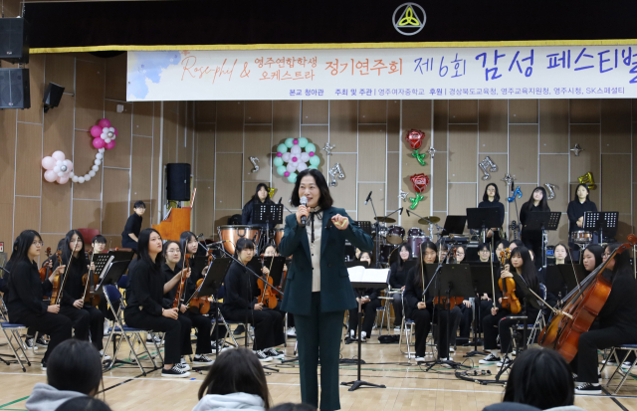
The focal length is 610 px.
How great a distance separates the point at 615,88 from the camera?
8.01 metres

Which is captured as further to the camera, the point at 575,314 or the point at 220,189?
the point at 220,189

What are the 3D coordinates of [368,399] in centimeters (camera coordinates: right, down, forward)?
(38, 148, 468)

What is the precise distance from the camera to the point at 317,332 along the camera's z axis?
340cm

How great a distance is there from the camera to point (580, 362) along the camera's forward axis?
4961 millimetres

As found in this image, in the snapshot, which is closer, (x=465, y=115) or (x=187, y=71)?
(x=187, y=71)

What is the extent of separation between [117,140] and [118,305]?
5621 mm

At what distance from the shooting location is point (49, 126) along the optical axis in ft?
34.2

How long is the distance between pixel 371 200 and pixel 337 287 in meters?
9.37

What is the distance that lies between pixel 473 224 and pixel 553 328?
16.7ft

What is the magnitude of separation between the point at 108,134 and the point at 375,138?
17.5 feet

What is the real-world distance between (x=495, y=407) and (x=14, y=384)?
461 centimetres

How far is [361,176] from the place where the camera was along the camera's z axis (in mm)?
12906

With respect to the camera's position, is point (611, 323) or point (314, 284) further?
point (611, 323)

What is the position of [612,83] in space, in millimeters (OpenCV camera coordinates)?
(3854, -1604, 8023)

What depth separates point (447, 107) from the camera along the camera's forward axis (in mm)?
12797

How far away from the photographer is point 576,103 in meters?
12.5

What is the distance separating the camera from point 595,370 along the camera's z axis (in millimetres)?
4965

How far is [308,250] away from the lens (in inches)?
132

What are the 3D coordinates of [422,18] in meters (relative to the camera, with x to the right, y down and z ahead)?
(1.42, -2.55, 8.34)

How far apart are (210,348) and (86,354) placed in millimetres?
4498

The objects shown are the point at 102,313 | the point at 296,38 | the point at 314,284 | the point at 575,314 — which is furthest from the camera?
the point at 296,38

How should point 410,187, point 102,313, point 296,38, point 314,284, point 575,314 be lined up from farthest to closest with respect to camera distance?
point 410,187 > point 296,38 > point 102,313 > point 575,314 > point 314,284
